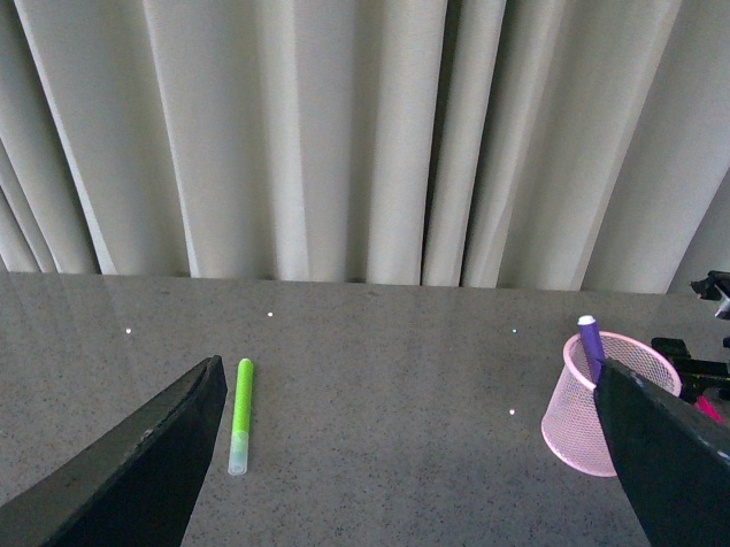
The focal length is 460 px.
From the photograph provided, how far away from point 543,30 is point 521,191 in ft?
0.624

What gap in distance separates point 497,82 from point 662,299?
0.410 metres

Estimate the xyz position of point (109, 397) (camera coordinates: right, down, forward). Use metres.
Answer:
(-0.255, 0.124, 0.454)

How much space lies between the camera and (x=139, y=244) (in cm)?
64.1

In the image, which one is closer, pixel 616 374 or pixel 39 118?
pixel 616 374

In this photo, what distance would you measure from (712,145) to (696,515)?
635 millimetres

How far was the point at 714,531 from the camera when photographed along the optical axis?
70mm

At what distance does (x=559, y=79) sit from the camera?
54.5 centimetres

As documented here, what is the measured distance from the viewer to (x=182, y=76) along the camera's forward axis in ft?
1.654

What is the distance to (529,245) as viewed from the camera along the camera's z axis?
0.676m

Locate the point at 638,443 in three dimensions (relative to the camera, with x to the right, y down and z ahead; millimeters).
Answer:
(52, 32, 85)

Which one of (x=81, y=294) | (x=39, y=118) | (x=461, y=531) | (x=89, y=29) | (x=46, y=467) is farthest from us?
(x=81, y=294)

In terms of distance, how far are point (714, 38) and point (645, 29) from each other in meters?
0.096

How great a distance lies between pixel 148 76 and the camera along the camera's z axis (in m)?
0.528

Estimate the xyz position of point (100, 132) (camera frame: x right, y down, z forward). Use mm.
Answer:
(-315, -168, 544)

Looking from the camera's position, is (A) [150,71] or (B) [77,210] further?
(B) [77,210]

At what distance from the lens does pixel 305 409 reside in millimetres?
451

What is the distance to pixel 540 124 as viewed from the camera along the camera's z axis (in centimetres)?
56.6

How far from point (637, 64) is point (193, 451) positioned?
0.594 metres

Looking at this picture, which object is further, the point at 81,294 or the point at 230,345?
the point at 81,294

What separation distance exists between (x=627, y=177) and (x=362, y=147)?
0.359m

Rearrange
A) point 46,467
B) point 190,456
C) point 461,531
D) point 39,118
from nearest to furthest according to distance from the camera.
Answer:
point 190,456 → point 461,531 → point 46,467 → point 39,118

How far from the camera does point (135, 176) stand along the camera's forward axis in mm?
595
